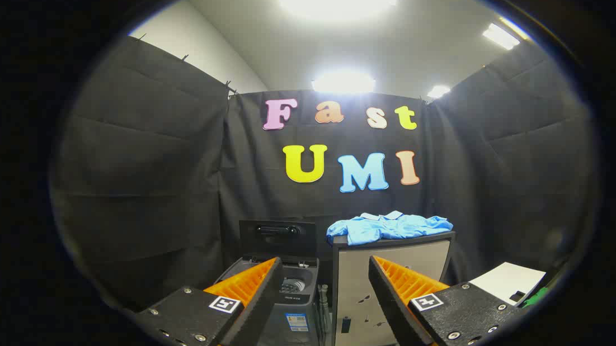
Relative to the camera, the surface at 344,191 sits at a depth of 49.9 in.
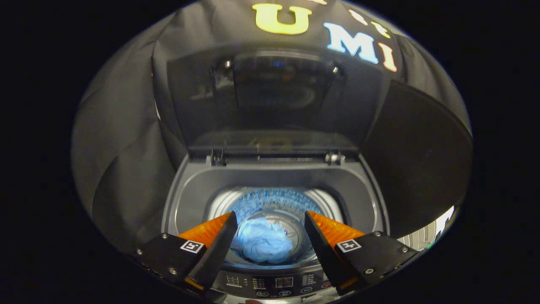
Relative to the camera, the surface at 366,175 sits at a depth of 9.2 in.
